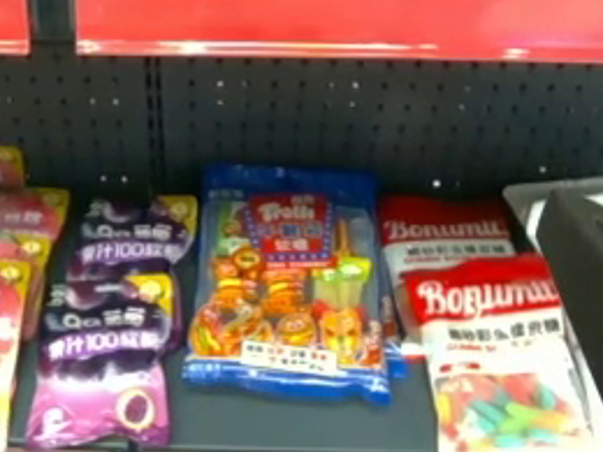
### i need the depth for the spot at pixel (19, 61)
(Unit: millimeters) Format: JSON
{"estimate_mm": 653}

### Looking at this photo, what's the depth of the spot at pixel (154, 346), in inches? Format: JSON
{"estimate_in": 23.9}

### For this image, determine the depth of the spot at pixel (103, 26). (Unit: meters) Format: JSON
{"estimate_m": 0.274}

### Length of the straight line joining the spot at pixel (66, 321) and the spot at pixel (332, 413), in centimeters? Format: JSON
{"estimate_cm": 23.2}

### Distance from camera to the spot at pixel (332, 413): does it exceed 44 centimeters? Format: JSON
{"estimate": true}

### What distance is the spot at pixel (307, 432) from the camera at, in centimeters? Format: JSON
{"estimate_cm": 58.3}

